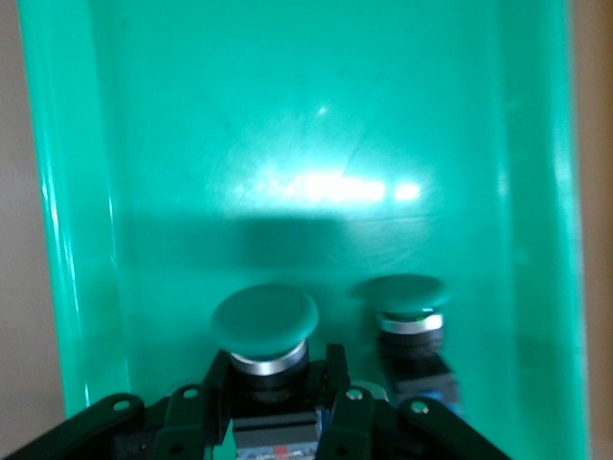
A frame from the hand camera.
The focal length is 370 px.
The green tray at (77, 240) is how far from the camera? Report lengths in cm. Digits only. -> 18.1
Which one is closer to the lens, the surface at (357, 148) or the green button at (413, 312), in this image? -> green button at (413, 312)
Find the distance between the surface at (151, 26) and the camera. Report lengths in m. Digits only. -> 0.193
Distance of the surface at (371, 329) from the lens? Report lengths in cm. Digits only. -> 20.1
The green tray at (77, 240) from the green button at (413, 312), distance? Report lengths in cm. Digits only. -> 16.6
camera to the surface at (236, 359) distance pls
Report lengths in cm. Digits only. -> 13.2
